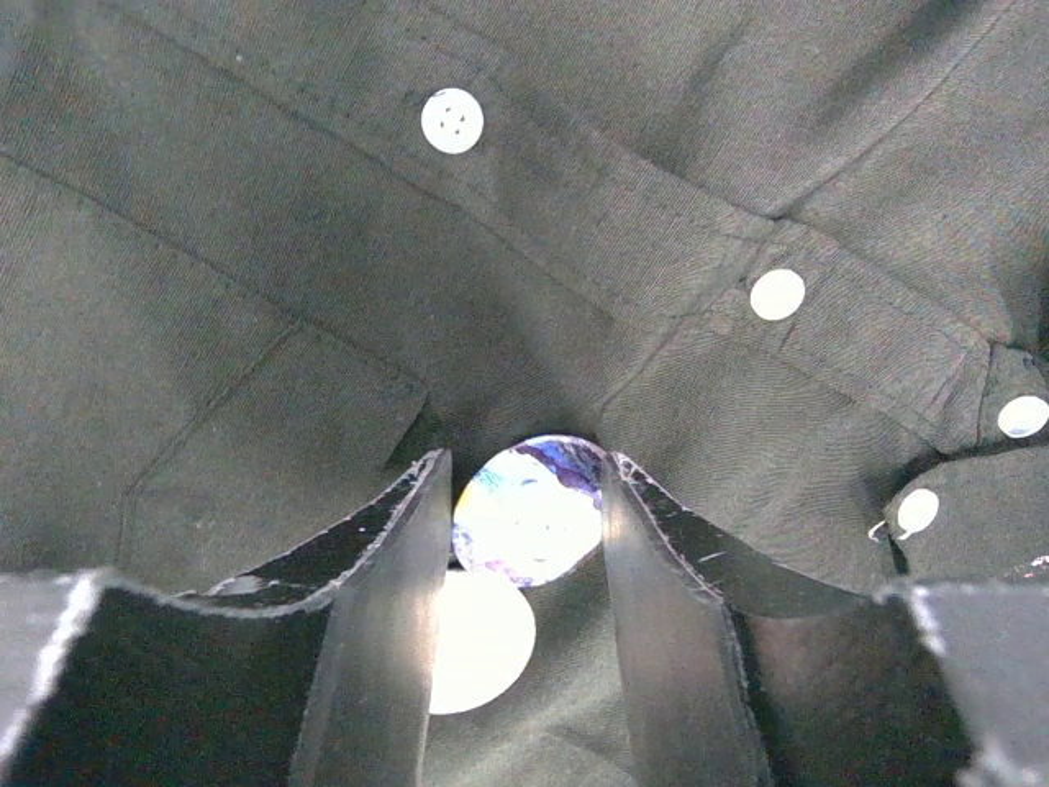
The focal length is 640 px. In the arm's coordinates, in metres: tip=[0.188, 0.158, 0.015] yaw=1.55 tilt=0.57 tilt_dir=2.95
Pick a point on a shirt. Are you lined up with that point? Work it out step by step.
Shirt: pixel (267, 295)
Going straight down, the gripper lands at: (526, 470)
Offset right in the image ≈ -0.051 m
Offset up in the image ≈ 0.044 m
Image right, in the arm's axes = (cos(yaw), sin(yaw)) = (cos(1.55), sin(1.55)) = (0.021, 1.000)
Image up, in the arm's axes = (-sin(yaw), cos(yaw)) = (-1.000, 0.021)
Move = offset right * image right + offset up * image up = -0.051 * (0.021, 1.000) + 0.044 * (-1.000, 0.021) = (-0.045, -0.050) m
Goal = tip + move = (0.188, 0.158) + (-0.045, -0.050) = (0.143, 0.108) m
Length of the move = sqrt((-0.045)^2 + (-0.050)^2) = 0.067 m
Lined up (within 0.02 m)? 0.067 >= 0.02, so no
